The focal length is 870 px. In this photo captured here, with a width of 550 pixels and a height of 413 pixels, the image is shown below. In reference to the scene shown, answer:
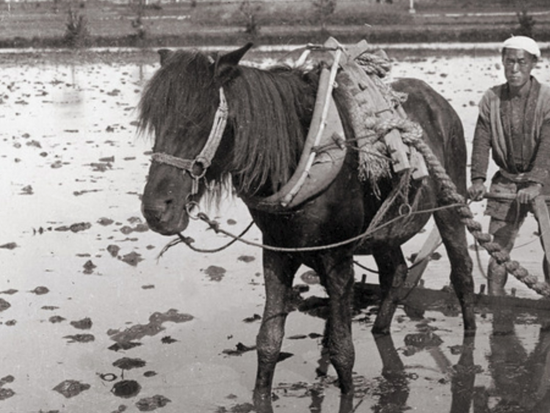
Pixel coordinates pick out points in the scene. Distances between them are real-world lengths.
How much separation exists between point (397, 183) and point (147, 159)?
9273 mm

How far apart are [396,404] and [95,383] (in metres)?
1.96

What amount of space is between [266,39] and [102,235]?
33.4 m

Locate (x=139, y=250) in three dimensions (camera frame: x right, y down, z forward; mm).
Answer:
(-1367, 447, 8818)

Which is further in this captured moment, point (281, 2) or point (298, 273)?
point (281, 2)

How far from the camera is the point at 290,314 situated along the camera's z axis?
709cm

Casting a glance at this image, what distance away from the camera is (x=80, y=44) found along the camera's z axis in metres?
45.0

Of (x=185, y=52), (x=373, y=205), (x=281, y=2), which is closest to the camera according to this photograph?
(x=185, y=52)

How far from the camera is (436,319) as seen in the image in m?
6.91

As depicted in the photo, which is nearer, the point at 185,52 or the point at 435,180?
the point at 185,52

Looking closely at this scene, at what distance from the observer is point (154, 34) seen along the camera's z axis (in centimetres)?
4616

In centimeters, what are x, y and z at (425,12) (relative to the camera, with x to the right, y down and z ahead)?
(1025, -1323, 5910)

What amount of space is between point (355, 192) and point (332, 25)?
151 feet

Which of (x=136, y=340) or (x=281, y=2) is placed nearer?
(x=136, y=340)

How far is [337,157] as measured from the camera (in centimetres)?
484

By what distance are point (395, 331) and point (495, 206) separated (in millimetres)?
1261

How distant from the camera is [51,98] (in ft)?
76.9

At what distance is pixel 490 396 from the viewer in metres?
5.42

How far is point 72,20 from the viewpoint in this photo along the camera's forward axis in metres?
46.3

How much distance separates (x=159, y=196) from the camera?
426cm

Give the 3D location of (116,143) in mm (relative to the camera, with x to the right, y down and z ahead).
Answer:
(-2821, -1128, 15620)

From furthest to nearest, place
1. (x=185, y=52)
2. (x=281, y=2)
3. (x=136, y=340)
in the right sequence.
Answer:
(x=281, y=2)
(x=136, y=340)
(x=185, y=52)

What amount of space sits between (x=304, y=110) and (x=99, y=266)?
3.99 m
